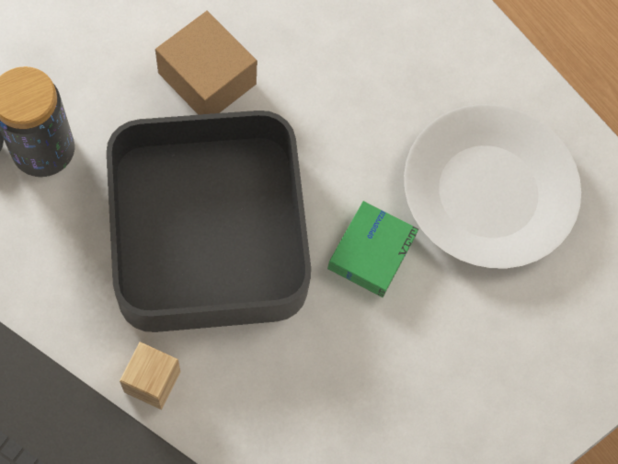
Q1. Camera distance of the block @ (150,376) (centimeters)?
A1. That's 109.6 centimeters.

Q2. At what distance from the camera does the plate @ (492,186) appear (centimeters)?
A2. Its depth is about 125.0 centimeters.

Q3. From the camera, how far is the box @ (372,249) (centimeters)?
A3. Its depth is about 119.0 centimeters.

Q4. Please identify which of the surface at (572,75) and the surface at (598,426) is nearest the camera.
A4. The surface at (598,426) is closer.

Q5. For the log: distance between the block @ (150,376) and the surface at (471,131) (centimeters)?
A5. 46.2 centimeters or so.

